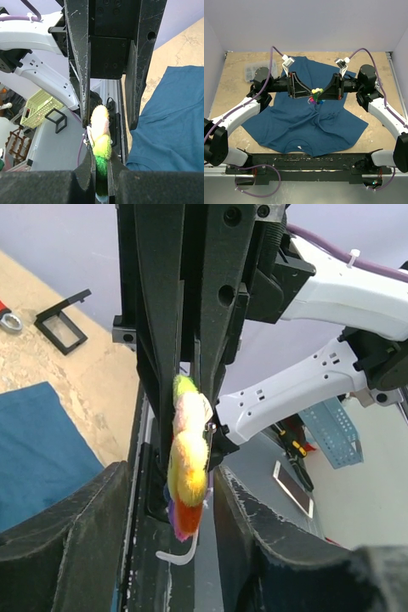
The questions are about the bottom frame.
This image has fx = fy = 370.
**Need the brooch at <190, 459>'s length.
A. 0.225 m B. 0.150 m C. 0.067 m D. 0.100 m**
C

